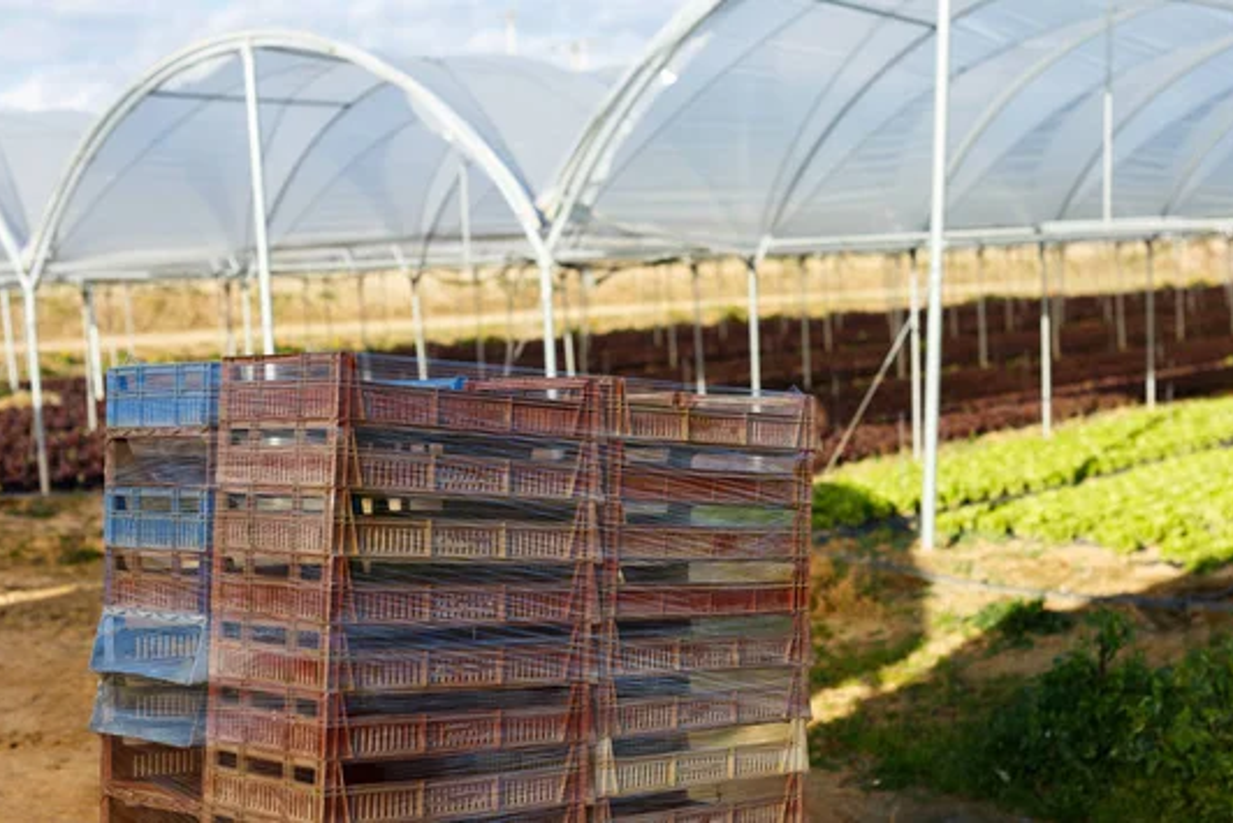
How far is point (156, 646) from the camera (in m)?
5.363
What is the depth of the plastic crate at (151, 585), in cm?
543.8
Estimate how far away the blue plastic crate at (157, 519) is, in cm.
542.6
